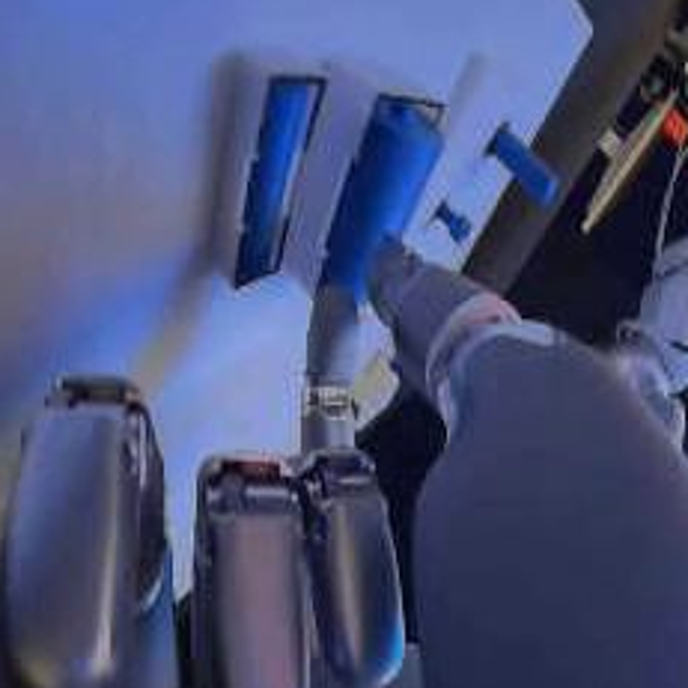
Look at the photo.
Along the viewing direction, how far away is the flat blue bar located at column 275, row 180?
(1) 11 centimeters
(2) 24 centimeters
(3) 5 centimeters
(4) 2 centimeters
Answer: (1)
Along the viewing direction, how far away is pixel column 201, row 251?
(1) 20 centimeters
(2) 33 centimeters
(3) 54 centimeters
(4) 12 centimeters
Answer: (4)
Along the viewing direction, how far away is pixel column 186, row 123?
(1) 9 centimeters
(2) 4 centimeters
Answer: (1)
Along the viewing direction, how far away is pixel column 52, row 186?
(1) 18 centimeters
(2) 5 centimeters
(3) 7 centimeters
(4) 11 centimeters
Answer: (3)
